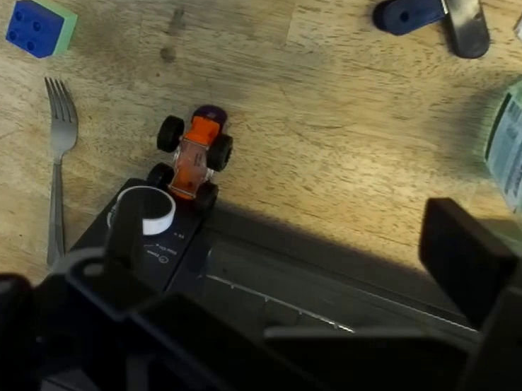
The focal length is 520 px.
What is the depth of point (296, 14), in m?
0.362
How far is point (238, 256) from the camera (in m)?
0.374
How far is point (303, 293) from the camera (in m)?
0.357
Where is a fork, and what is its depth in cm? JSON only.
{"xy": [65, 120], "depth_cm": 45.1}
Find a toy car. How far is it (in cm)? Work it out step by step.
Pixel: (200, 147)
Opposite edges: (156, 141), (226, 164)
Size in pixels = sqrt((226 - 156)^2 + (164 - 141)^2) = 74 px
Real size ≈ 5.5 cm
Depth = focal length * real size / size in pixels = 520 * 5.5 / 74 = 38.6 cm
